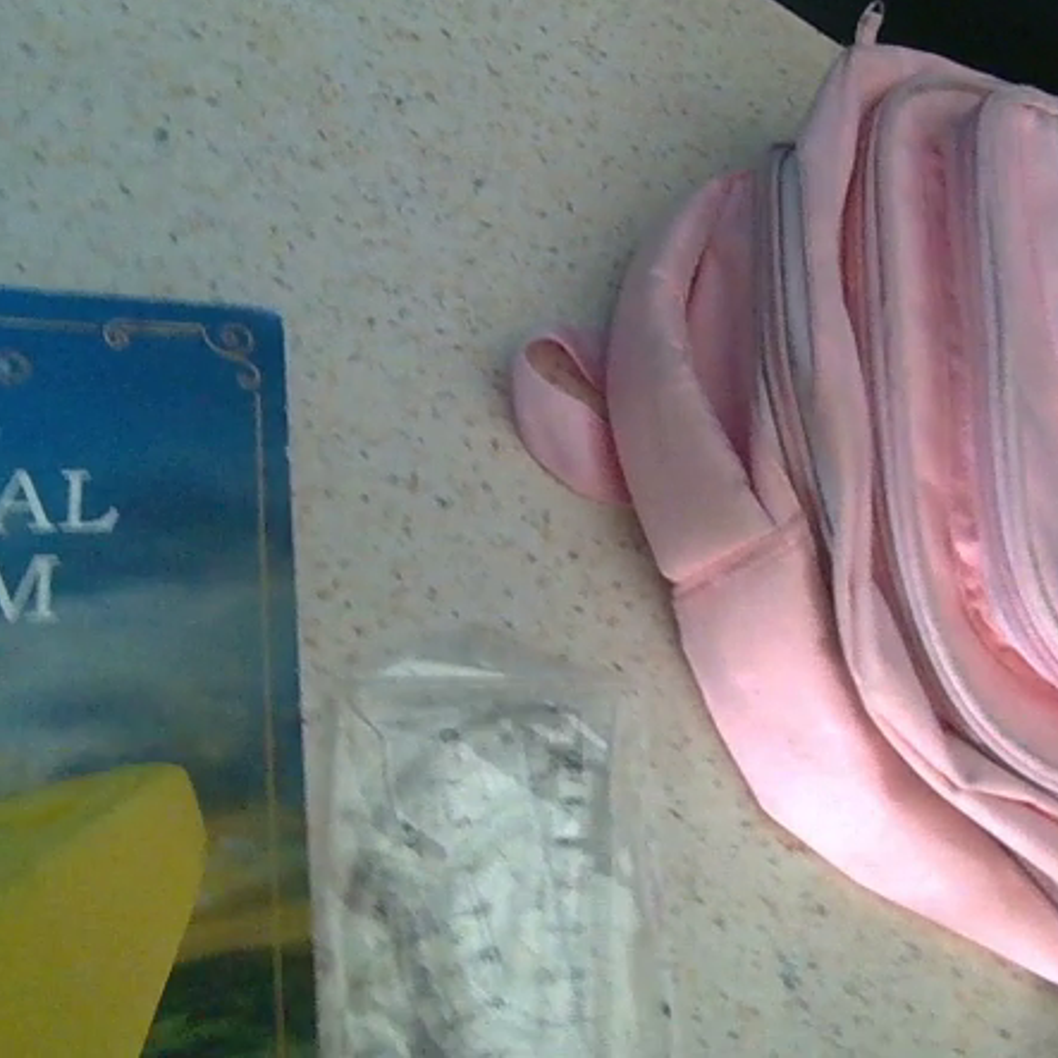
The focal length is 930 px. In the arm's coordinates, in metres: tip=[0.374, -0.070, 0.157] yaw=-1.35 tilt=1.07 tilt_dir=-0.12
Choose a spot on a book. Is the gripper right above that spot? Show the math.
Book: at (84, 605)
Spot straight below the gripper: (321, 908)
Gap right in the image ~ -0.061 m
Gap up in the image ~ 0.053 m
Image right, in the arm's axes = (cos(yaw), sin(yaw)) = (cos(-1.35), sin(-1.35)) = (0.219, -0.976)
Image up, in the arm's axes = (-sin(yaw), cos(yaw)) = (0.976, 0.219)
Move = gap right * image right + gap up * image up = -0.061 * (0.219, -0.976) + 0.053 * (0.976, 0.219) = (0.038, 0.071) m
Goal = tip + move = (0.374, -0.070) + (0.038, 0.071) = (0.412, 0.001) m
Length of the move = sqrt(0.038**2 + 0.071**2) = 0.081 m
Lined up (within 0.02 m)? 0.081 >= 0.02, so no
